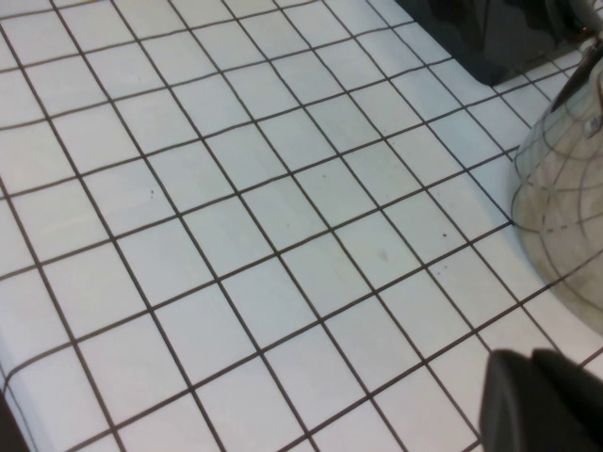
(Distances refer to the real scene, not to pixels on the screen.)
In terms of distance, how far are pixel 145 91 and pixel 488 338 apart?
0.848 ft

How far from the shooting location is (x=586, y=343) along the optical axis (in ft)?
1.110

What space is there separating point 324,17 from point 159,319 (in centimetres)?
27.1

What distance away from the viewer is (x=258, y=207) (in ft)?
1.113

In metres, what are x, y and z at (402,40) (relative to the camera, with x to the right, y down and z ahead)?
(0.079, -0.151, 0.440)

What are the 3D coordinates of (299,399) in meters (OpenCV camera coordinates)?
(0.000, 0.081, 0.287)

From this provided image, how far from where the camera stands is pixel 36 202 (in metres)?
0.316

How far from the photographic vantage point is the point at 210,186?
340 millimetres

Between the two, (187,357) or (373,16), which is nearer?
(187,357)

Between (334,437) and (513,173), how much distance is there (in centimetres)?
22.4

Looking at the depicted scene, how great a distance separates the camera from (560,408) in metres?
0.092

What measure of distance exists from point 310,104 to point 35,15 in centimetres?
19.3

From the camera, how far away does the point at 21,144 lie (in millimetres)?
333

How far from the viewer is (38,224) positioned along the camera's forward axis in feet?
1.015

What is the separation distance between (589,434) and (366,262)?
250 mm

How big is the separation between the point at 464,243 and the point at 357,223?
6.9 centimetres

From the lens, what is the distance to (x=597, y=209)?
0.313 m

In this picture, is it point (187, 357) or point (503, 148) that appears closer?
point (187, 357)

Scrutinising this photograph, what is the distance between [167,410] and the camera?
27.0 cm

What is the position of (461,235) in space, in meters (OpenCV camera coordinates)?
(0.101, -0.002, 0.360)

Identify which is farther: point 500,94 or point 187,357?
point 500,94
